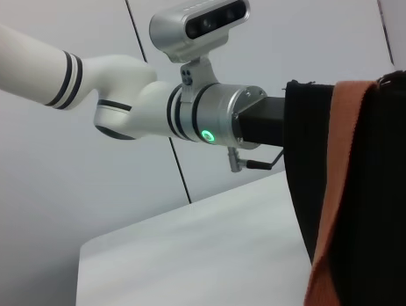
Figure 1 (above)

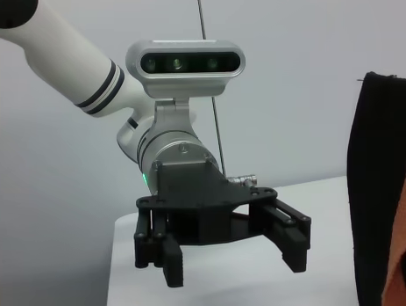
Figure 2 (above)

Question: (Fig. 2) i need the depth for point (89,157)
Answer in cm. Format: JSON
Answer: {"answer_cm": 84.5}

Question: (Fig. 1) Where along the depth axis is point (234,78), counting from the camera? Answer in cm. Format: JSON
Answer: {"answer_cm": 87.2}

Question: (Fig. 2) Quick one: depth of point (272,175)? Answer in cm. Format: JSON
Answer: {"answer_cm": 89.6}

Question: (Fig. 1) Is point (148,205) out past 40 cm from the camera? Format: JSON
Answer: {"answer": true}

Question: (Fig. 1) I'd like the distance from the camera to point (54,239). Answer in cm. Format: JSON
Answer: {"answer_cm": 85.1}

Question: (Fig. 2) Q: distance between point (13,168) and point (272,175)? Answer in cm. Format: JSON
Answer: {"answer_cm": 41.9}

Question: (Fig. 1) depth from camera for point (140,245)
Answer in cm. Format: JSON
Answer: {"answer_cm": 73.8}

